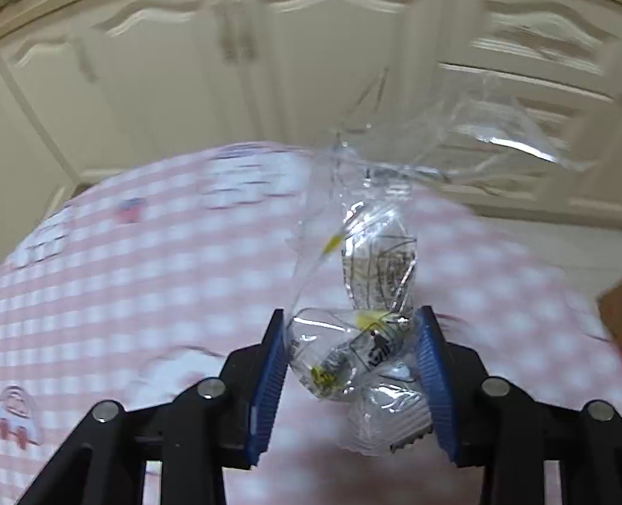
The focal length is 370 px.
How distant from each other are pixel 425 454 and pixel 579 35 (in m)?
0.72

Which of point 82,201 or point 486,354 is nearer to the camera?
point 486,354

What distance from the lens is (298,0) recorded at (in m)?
0.54

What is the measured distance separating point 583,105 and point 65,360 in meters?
0.93

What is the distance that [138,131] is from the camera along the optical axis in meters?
0.90

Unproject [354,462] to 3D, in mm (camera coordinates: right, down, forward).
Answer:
(19, 108, 164)

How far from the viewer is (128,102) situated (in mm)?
805

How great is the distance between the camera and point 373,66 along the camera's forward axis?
640mm

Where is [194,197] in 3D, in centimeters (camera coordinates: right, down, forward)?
(-8.6, -3.9, 25.7)

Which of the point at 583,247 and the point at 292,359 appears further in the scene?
the point at 583,247

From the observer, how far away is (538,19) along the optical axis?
45.6cm

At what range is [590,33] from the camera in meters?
0.43

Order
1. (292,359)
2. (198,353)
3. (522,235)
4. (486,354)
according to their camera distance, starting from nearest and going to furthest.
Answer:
(292,359)
(486,354)
(198,353)
(522,235)

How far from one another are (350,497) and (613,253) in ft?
4.07

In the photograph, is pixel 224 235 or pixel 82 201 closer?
pixel 224 235

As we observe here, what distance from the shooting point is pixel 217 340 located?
0.20m

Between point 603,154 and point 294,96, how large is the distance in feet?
2.56

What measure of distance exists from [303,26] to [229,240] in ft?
1.77

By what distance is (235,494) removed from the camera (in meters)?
0.16

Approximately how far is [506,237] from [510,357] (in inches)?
3.33

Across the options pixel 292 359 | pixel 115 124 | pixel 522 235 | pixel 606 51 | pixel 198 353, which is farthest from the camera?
pixel 522 235

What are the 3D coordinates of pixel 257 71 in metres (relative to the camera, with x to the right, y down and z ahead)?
(-0.120, -0.375, 0.693)

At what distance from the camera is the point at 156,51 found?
66.3 cm
